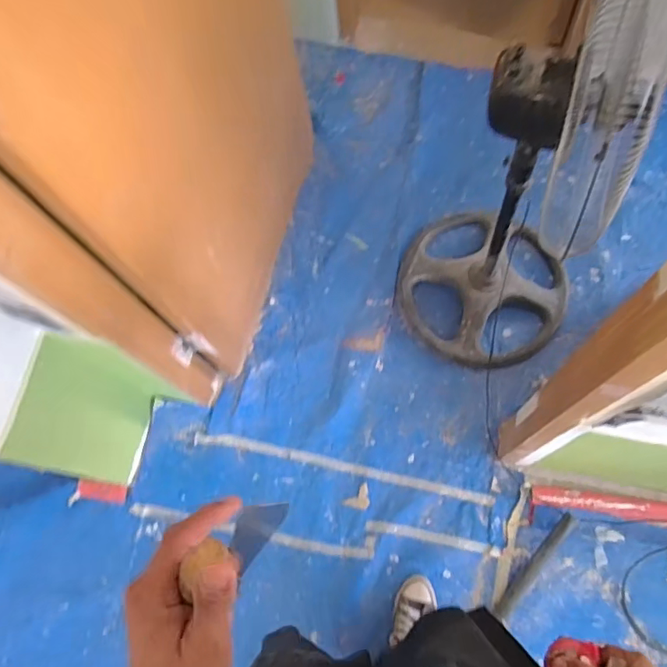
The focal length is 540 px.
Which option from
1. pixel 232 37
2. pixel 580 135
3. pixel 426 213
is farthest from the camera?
pixel 426 213

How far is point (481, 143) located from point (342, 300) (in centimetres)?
65.9

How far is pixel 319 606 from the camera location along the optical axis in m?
1.274

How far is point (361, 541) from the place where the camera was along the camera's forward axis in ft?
4.315

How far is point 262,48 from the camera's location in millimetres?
1152

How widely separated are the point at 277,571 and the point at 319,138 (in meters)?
1.249

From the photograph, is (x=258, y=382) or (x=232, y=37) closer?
(x=232, y=37)

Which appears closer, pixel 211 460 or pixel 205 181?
pixel 205 181

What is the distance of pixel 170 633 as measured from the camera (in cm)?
34.5

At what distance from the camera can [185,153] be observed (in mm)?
1022

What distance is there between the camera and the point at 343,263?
159.7cm

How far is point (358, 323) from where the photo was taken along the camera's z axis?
152.4 centimetres

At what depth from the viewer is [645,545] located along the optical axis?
1216 millimetres

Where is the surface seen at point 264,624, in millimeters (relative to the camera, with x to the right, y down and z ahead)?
(-168, 721, 1295)

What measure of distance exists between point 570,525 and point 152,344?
104.6cm

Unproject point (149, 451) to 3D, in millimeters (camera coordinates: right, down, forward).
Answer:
(-473, 316, 1451)

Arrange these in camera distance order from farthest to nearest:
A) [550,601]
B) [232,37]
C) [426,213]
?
[426,213] > [550,601] > [232,37]

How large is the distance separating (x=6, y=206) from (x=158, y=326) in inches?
16.65

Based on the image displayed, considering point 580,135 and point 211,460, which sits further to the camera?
point 211,460

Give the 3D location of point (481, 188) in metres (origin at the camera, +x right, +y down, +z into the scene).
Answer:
(0.447, -0.427, 1.632)

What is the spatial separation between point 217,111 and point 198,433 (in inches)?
30.99

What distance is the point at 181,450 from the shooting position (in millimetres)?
1453

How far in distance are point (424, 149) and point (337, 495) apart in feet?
3.420
